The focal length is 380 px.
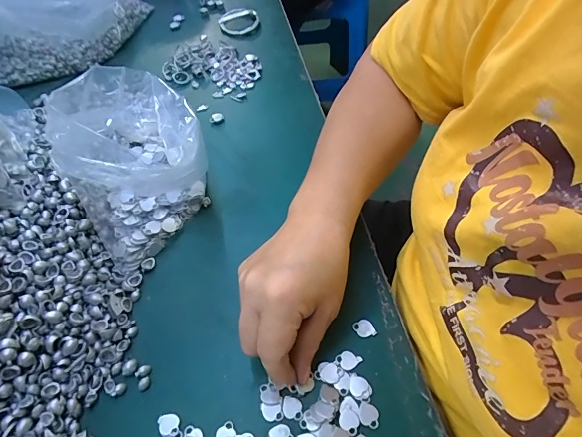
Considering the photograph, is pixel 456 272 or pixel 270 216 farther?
pixel 270 216

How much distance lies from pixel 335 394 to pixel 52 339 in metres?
0.208

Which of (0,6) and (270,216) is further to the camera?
(0,6)

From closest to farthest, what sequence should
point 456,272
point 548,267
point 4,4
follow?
point 548,267, point 456,272, point 4,4

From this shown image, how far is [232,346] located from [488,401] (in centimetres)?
18.0

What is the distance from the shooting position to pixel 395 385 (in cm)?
27.6

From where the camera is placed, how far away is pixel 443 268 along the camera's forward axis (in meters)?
0.241

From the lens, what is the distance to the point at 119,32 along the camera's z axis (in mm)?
517

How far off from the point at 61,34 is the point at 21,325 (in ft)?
1.221

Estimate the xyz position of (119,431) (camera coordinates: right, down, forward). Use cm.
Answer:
(-11.8, 14.7, 26.5)

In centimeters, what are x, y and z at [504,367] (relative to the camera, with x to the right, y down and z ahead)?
(10.4, 7.2, 18.6)

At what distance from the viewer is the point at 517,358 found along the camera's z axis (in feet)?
0.591

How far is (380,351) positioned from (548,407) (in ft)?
0.444

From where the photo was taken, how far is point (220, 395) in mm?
277

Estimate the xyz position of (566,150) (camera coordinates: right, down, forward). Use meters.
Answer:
(0.124, -0.031, 0.172)

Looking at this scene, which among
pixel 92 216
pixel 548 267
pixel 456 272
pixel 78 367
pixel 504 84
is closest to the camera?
pixel 548 267

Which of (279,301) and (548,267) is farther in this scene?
(279,301)

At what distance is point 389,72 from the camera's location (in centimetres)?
31.6

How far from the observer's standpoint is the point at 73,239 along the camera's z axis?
332 mm

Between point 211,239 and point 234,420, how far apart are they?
155 mm

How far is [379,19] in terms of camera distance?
5.904ft

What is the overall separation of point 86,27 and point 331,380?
0.483 meters

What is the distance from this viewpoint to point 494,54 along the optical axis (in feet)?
0.666
